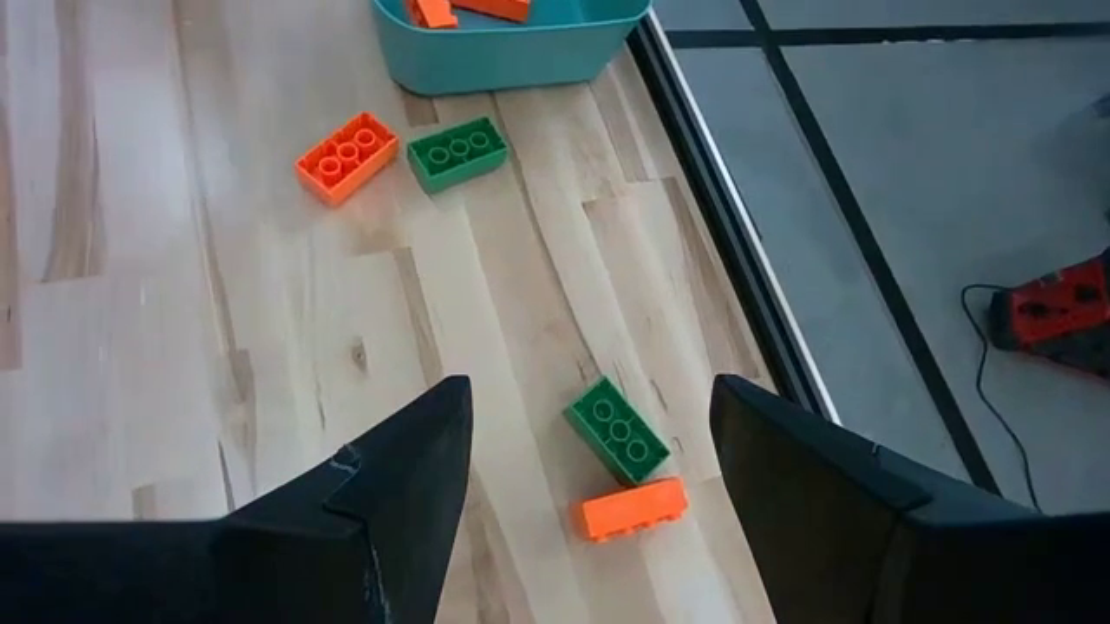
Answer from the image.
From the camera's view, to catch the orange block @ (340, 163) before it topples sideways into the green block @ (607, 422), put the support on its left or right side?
Right.
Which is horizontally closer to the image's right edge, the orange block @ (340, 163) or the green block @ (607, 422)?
The green block.
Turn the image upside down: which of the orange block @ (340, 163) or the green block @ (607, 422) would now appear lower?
The orange block.
